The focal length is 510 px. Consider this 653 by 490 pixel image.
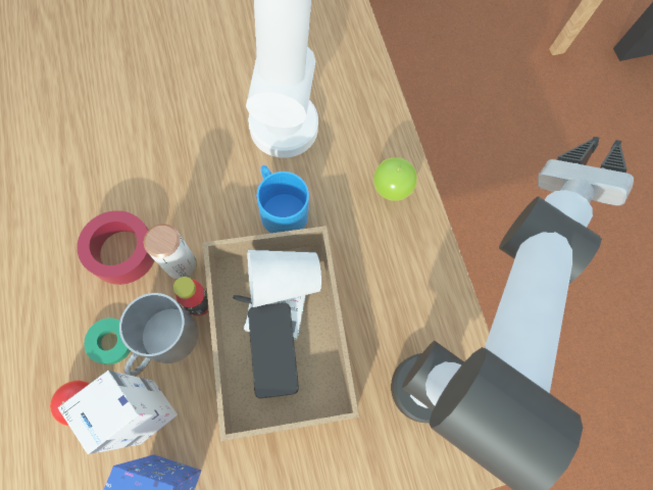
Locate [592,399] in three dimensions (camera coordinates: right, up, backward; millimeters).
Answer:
(810, -472, -1543)

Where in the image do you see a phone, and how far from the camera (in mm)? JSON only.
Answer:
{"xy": [272, 350], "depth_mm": 793}

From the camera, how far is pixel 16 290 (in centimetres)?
84.4

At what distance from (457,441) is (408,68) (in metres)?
1.72

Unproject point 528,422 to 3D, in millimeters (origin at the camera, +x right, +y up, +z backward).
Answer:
(151, -133, -379)

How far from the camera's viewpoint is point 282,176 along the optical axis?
33.42 inches

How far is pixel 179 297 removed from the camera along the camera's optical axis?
2.472 ft

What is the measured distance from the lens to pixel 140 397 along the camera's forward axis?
663 millimetres

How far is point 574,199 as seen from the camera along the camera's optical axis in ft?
2.11

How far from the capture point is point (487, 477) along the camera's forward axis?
788 millimetres

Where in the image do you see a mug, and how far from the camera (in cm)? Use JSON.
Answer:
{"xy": [283, 201], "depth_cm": 91.4}

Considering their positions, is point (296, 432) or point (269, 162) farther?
point (269, 162)

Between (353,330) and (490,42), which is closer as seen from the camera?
(353,330)

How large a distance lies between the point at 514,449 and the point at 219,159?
2.379 ft

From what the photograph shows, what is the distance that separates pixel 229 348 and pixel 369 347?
23.2cm

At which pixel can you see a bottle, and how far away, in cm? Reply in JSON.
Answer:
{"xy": [191, 296], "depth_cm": 74.7}

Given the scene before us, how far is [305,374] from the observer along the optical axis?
32.32 inches

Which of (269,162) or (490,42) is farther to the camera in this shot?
(490,42)

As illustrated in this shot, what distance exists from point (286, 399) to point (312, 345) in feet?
0.31

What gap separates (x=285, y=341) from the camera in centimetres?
79.4

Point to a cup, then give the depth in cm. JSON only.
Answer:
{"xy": [282, 275], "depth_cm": 76.4}
